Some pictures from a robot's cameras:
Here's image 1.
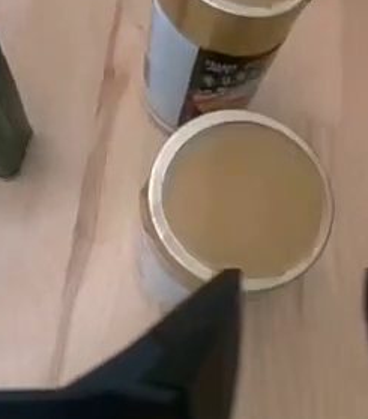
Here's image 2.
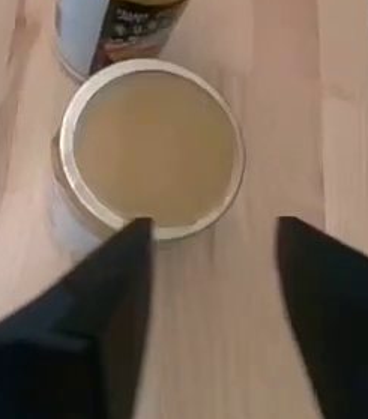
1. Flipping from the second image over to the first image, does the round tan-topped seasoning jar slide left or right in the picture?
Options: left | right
right
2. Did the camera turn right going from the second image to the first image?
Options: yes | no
no
